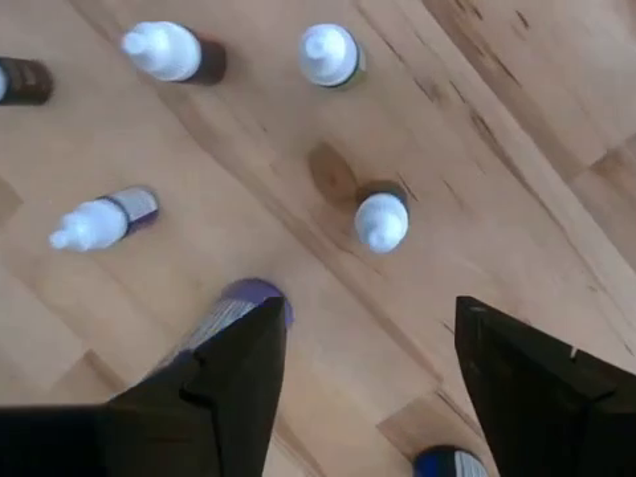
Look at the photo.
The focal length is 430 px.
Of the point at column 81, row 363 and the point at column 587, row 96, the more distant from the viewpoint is the point at column 81, row 363.
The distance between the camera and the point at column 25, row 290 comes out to 217 millimeters.
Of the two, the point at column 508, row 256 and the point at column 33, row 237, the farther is the point at column 33, row 237.
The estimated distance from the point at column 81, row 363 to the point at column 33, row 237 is 69 millimeters.
